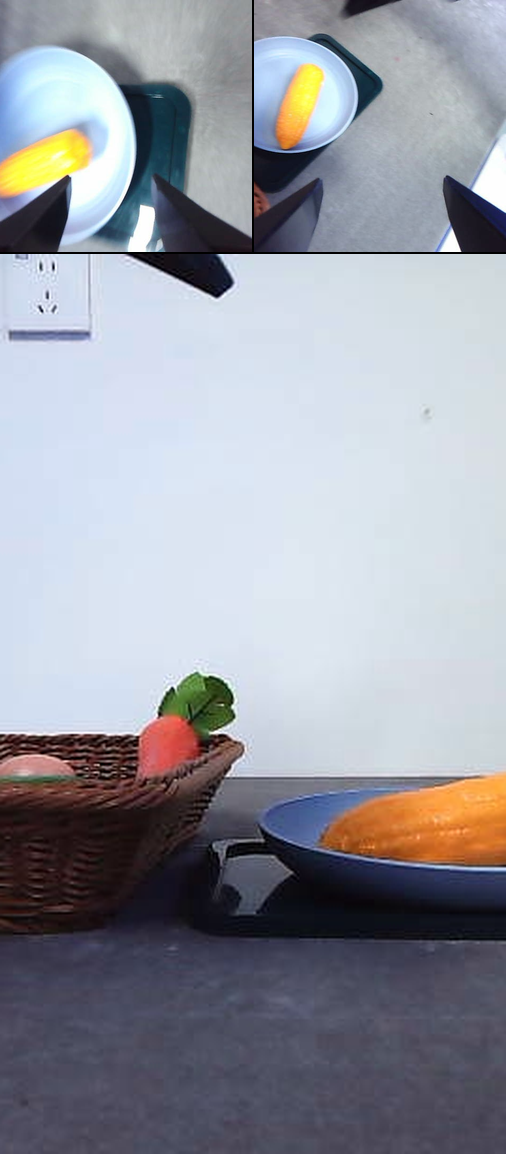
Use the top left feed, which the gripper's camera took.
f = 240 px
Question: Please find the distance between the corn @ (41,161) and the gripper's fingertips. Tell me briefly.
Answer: Looks like 5.0 in.

